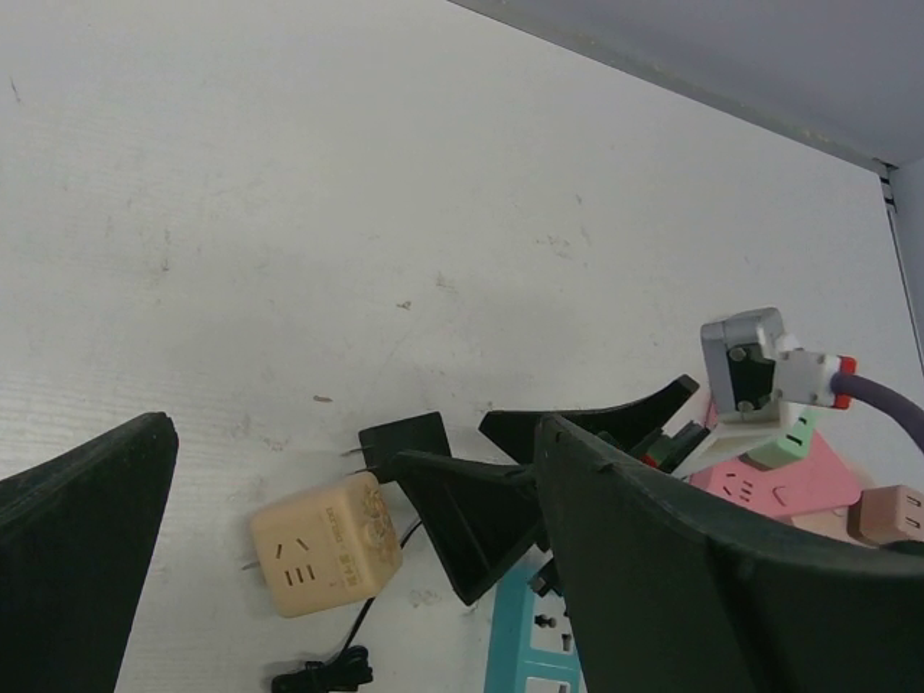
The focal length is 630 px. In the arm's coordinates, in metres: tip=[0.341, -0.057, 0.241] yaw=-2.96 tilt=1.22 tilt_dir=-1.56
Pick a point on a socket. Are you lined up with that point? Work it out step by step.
Socket: at (325, 546)
Spot straight below the gripper: (192, 491)
Error right in the image ≈ 0.056 m
Error up in the image ≈ -0.029 m
Image right, in the arm's axes = (cos(yaw), sin(yaw)) = (cos(-2.96), sin(-2.96)) = (-0.984, -0.181)
Image up, in the arm's axes = (-sin(yaw), cos(yaw)) = (0.181, -0.984)
Move = error right × image right + error up × image up = 0.056 × (-0.984, -0.181) + (-0.029) × (0.181, -0.984) = (-0.060, 0.018) m
Goal = tip + move = (0.341, -0.057) + (-0.060, 0.018) = (0.281, -0.039) m
Distance to move = √((-0.060)² + 0.018²) = 0.063 m
Lined up (within 0.02 m)? 0.063 ≥ 0.02, so no
